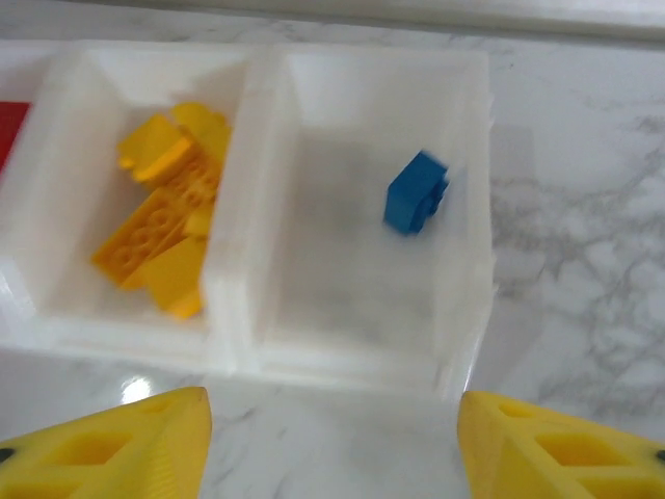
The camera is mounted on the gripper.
Q: Suppose the camera faces due south. Is the blue lego at (x=417, y=191) on the east or west side of the yellow lego at (x=171, y=272)?
A: West
Q: To decrease the gap between the blue lego at (x=417, y=191) and the yellow lego at (x=171, y=272) by moving only the blue lego at (x=417, y=191), do I sweep it left or right in the image?
A: Left
